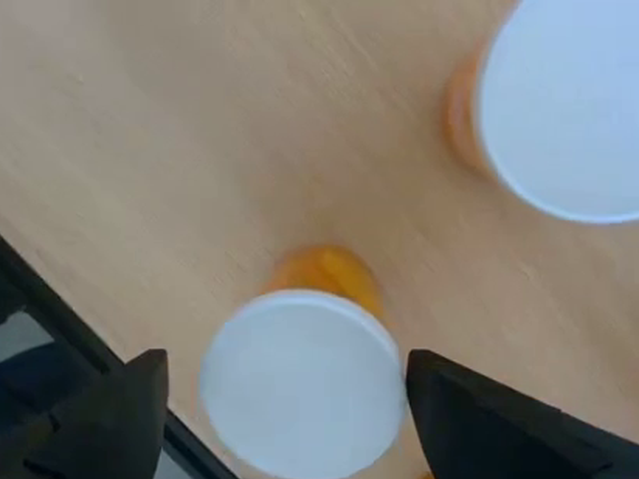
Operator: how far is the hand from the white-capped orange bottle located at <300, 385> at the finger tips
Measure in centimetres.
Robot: Measured at the fingertips, my distance to the white-capped orange bottle located at <300, 385> is 1.5 centimetres.
